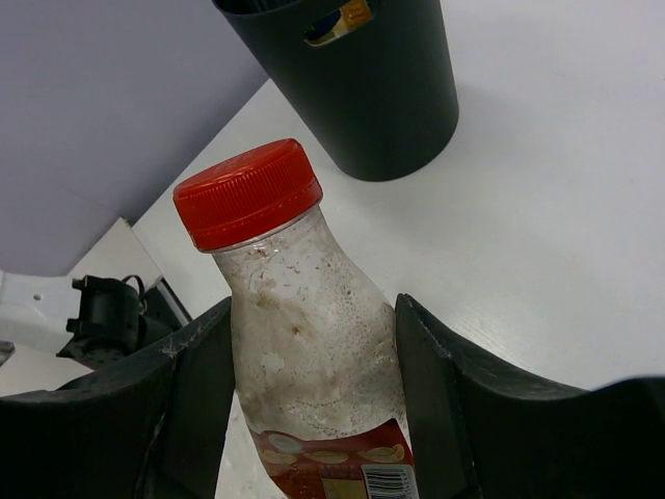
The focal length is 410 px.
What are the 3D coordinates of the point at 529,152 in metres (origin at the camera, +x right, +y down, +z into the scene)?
(0.213, -0.110, 0.446)

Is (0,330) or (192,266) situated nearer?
(0,330)

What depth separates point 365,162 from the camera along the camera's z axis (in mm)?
482

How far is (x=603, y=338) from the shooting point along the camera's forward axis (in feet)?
1.13

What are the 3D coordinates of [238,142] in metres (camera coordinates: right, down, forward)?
(-0.155, -0.177, 0.664)

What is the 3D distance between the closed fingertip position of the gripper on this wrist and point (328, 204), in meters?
0.39

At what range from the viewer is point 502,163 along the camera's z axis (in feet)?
1.49

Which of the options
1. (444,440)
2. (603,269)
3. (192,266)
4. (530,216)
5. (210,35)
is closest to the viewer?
(444,440)

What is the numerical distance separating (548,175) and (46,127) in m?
0.66

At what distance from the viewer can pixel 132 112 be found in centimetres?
63.7

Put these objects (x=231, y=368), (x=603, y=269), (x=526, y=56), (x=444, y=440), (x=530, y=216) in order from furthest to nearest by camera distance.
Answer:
(x=526, y=56)
(x=530, y=216)
(x=603, y=269)
(x=231, y=368)
(x=444, y=440)

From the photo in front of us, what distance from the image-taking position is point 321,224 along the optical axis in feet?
0.40

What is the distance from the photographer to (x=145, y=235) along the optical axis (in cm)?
65.8

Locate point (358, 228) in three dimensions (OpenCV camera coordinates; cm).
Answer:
(2.9, -2.9, 49.4)

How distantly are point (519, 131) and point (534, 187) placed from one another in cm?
7.8

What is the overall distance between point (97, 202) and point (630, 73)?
2.493 ft

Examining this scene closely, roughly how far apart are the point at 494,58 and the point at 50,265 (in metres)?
0.75

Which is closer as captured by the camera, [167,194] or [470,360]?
[470,360]

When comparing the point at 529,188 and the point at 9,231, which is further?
the point at 9,231

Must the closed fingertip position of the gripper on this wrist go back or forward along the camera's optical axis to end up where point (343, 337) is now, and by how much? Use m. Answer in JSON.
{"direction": "back", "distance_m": 0.029}

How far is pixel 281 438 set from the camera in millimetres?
130

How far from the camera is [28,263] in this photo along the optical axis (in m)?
0.66

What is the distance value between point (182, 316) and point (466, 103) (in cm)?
45.7

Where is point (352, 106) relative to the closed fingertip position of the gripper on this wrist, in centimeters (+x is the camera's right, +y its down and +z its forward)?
(2.3, -16.1, 25.0)

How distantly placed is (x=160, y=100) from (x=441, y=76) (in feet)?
1.50

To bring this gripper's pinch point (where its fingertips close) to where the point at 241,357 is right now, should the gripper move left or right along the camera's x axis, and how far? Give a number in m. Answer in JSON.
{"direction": "left", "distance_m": 0.023}

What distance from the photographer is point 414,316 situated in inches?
4.70
